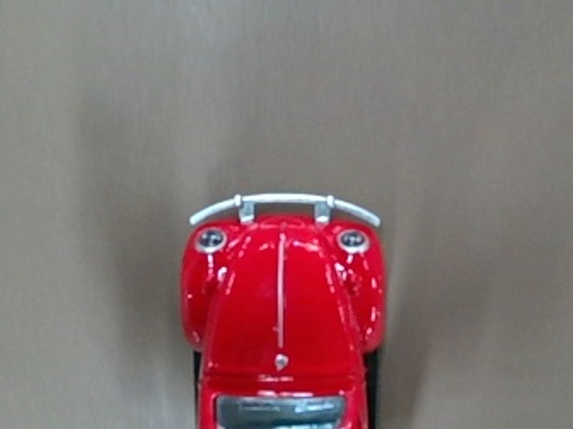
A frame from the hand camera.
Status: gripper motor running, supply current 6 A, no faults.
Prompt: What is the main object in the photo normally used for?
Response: Playing with or displaying

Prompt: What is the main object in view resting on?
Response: The red toy car is on a plain grey-brown surface.

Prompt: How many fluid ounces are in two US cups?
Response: There are 16 US fluid ounces in two US cups.

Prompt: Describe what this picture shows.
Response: A shiny red toy car with a silver front bumper and two round headlights is seen from above on a plain grey-brown surface, with its rear cut off by the bottom edge.

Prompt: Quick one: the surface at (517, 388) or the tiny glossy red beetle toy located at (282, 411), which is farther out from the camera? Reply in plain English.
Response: The surface at (517, 388).

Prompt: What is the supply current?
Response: 6 A

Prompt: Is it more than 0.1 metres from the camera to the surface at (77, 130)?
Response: yes

